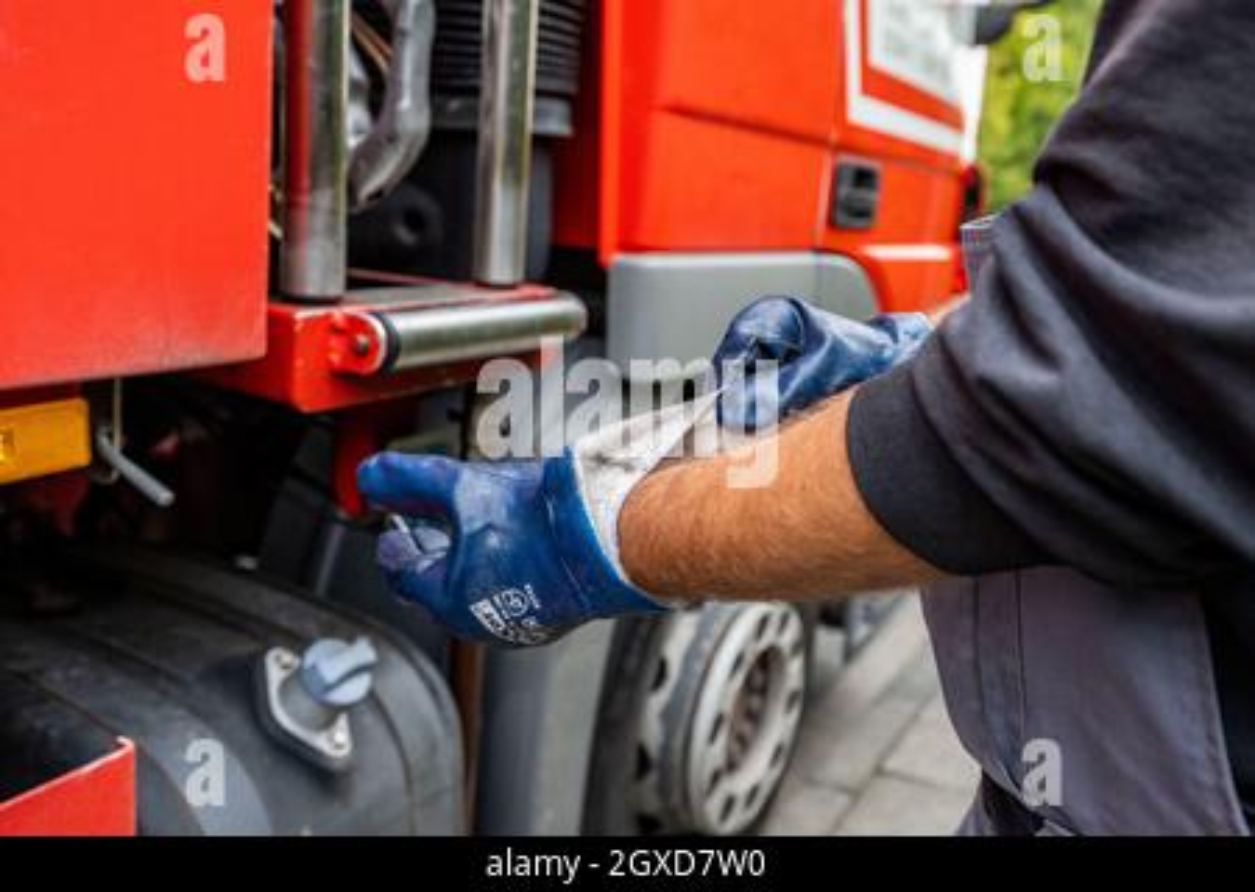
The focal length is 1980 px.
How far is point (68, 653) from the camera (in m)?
1.44
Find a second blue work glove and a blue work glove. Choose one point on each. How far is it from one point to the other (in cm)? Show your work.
Second blue work glove: at (804, 358), depth ≈ 123.8 cm
Blue work glove: at (503, 544), depth ≈ 117.9 cm
Offset in the image plane ≈ 21.7 cm
Depth offset = 123.8 − 117.9 = 5.9 cm
Total distance = √(offset in the image plane² + depth offset²) = √(21.7² + 5.9²) = 22.5 cm
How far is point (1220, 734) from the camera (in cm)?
104.0
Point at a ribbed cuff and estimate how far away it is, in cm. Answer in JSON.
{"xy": [927, 486], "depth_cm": 100.7}
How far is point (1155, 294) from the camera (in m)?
0.94
